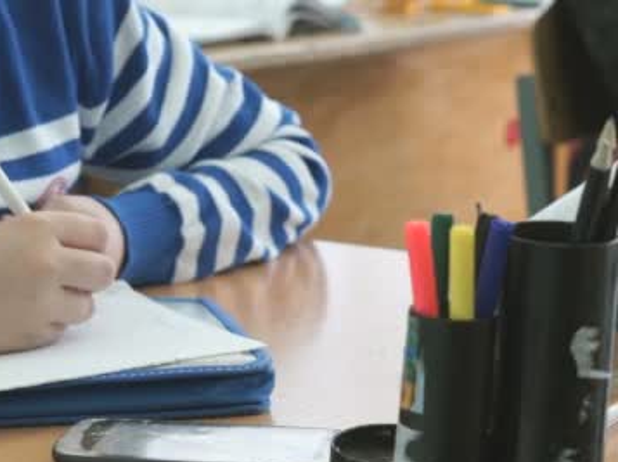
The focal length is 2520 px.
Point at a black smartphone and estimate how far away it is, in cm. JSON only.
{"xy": [184, 450], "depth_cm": 106.5}
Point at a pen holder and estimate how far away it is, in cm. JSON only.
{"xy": [440, 449], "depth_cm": 94.8}
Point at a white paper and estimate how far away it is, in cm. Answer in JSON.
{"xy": [63, 359], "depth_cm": 117.8}
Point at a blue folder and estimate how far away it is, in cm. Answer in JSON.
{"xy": [57, 398], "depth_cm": 114.4}
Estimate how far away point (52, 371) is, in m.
1.156
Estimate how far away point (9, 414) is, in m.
1.139
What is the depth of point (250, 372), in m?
1.151
